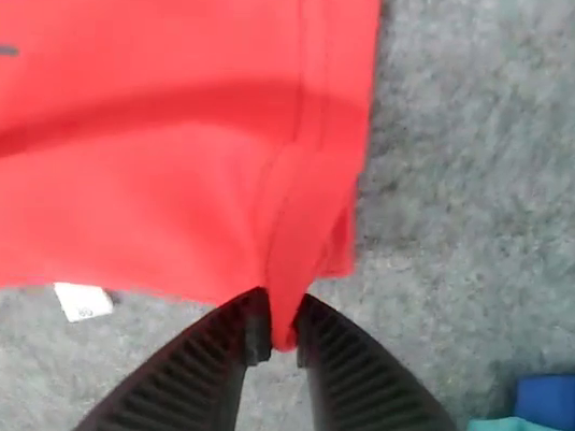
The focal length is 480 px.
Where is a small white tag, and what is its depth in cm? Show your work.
Pixel: (82, 303)
Opposite edges: (60, 304), (105, 292)
Span in the image = √((105 - 60)² + (304 - 292)²) = 47 px
Actual span ≈ 1.5 cm
Depth = focal length × actual span / span in the image = 480 × 1.5 / 47 = 15.3 cm
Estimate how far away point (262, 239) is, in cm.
12.9
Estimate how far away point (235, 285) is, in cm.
13.5
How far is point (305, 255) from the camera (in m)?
0.128
